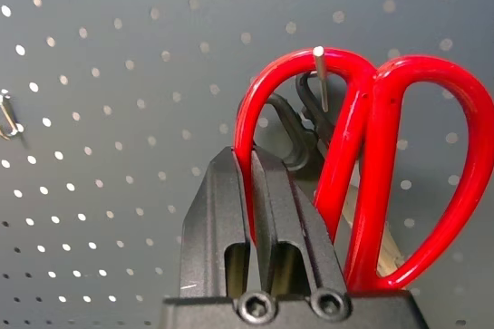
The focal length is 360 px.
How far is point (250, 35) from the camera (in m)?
0.217
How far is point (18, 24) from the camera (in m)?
0.259
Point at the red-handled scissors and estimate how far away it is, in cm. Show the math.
Location: (369, 119)
Edge pixels: (323, 169), (488, 180)
Apparent size = √((488 − 323)² + (180 − 169)²) = 165 px
Actual size ≈ 5.1 cm
Depth = focal length × actual size ÷ apparent size = 360 × 5.1 ÷ 165 = 11.1 cm
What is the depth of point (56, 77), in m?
0.264
